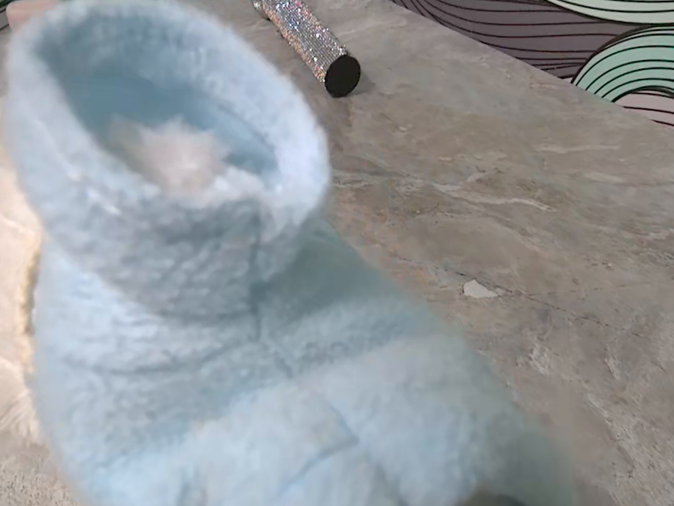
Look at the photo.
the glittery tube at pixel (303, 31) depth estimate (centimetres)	52.0
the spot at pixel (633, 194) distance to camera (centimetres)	40.8
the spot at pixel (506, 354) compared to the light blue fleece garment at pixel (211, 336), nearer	light blue fleece garment at pixel (211, 336)
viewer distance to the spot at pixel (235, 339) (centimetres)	6.4
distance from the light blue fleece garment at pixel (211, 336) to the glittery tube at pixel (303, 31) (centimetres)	50.5
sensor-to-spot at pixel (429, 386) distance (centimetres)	6.6
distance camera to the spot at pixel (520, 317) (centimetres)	30.9
